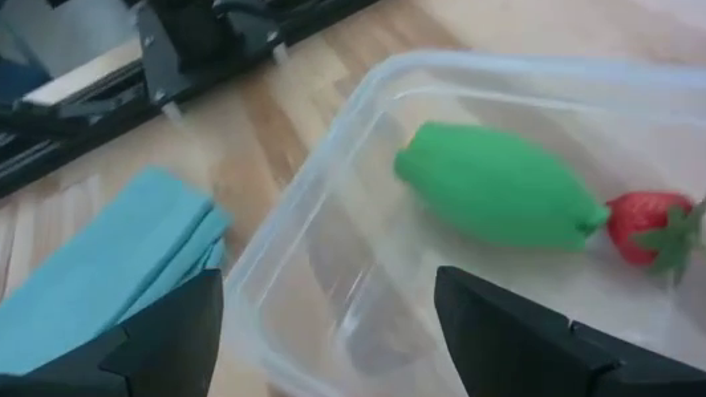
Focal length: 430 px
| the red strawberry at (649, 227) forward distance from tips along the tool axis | 5.9cm |
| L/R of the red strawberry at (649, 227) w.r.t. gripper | right |
